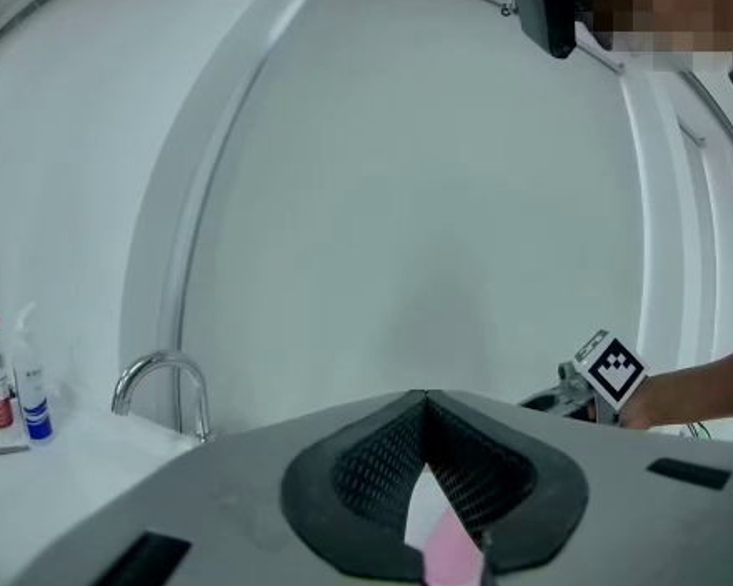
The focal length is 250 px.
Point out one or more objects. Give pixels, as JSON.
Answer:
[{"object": "pink bottle", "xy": [452, 561]}]

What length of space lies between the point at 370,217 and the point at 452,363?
0.427 meters

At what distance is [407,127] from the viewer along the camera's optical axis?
60.3cm

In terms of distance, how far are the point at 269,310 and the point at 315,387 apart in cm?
21.4

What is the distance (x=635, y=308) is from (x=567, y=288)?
41.0 centimetres

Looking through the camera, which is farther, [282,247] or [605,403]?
[282,247]

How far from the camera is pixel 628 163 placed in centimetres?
61.9

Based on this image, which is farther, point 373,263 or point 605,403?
point 373,263

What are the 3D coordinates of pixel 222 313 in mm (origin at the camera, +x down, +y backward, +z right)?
(54, -603, -356)

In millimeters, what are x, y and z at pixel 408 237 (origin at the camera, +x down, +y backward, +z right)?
(-139, -607, 103)

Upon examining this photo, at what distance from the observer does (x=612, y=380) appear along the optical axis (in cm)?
19.1

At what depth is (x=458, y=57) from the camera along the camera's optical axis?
0.600 metres

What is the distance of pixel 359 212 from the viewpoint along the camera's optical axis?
1.982 feet

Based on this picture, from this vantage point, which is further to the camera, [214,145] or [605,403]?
[214,145]

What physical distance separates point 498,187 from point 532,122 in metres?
0.316

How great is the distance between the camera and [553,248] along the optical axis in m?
0.615

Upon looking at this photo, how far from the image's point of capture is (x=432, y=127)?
60.4 centimetres

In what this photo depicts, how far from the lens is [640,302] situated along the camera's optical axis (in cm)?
63.0
